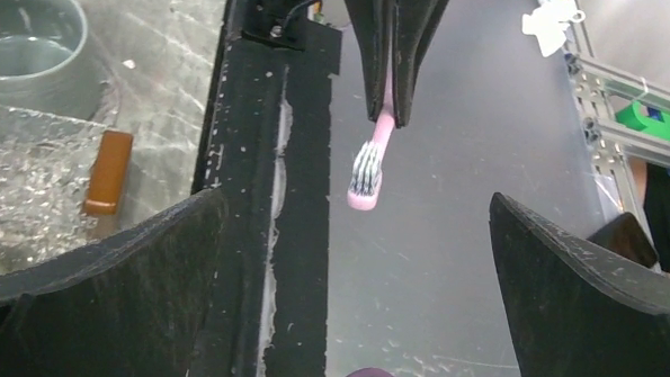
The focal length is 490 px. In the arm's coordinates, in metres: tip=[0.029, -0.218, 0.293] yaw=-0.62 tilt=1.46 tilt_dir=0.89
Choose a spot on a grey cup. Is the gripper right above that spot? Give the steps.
Grey cup: at (10, 24)
Going straight down, the gripper lands at: (210, 345)
Error right in the image ≈ -0.200 m
Error up in the image ≈ 0.215 m
Image right, in the arm's axes = (cos(yaw), sin(yaw)) = (cos(-0.62), sin(-0.62)) = (0.814, -0.581)
Image up, in the arm's axes = (-sin(yaw), cos(yaw)) = (0.581, 0.814)
Move = error right * image right + error up * image up = -0.200 * (0.814, -0.581) + 0.215 * (0.581, 0.814) = (-0.038, 0.291) m
Target = tip + move = (0.029, -0.218) + (-0.038, 0.291) = (-0.009, 0.073) m
Distance to move = sqrt((-0.038)^2 + 0.291^2) = 0.293 m
Lined up (within 0.02 m)? 0.293 >= 0.02, so no
